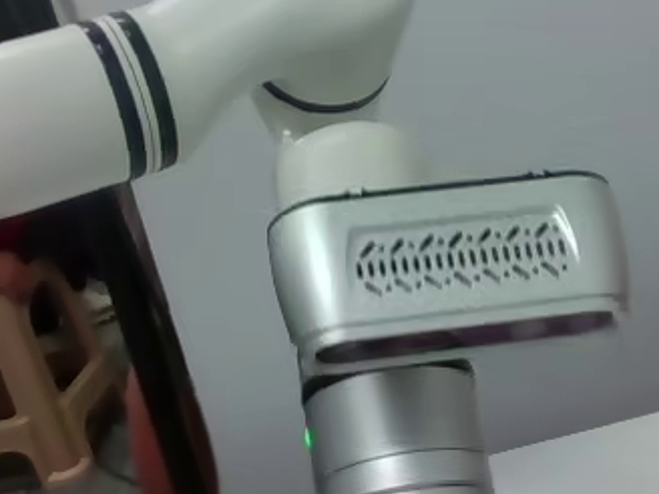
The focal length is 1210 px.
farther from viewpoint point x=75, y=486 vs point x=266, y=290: Point x=75, y=486
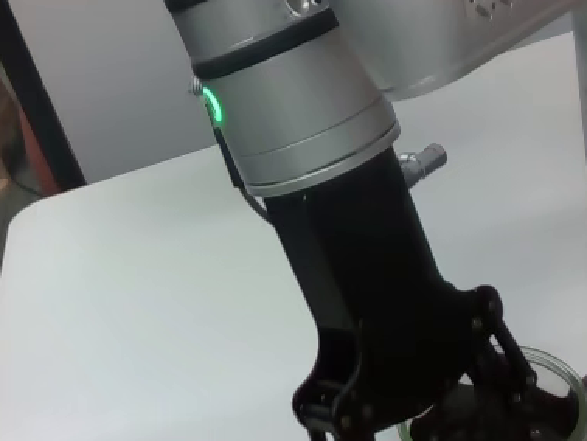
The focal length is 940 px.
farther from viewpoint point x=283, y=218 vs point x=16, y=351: Point x=16, y=351
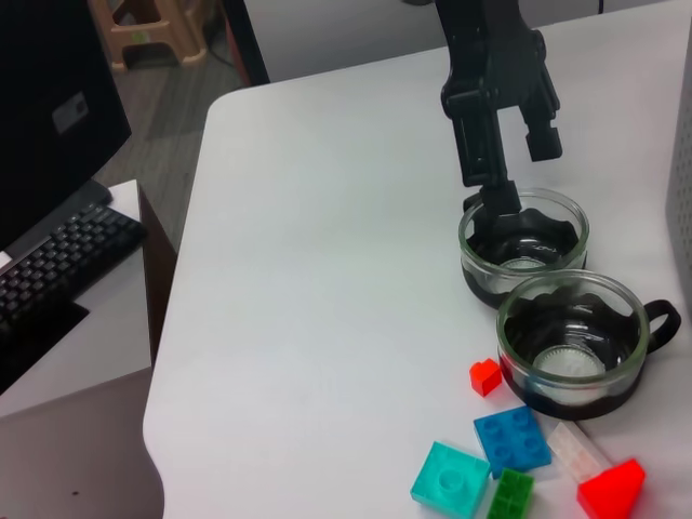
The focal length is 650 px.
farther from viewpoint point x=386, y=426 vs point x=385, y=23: Point x=385, y=23
